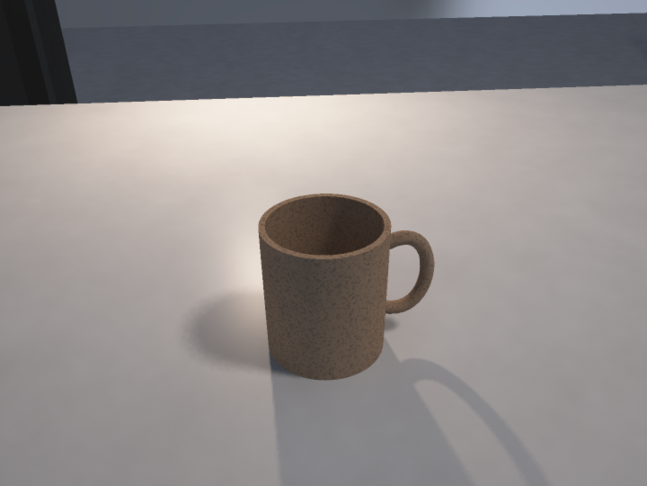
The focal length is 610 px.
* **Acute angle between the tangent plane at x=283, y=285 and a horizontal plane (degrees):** 89°
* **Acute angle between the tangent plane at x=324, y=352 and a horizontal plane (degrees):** 89°
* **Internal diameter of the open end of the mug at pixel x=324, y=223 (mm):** 78 mm
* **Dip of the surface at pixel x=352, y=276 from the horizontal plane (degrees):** 89°
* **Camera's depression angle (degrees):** 31°
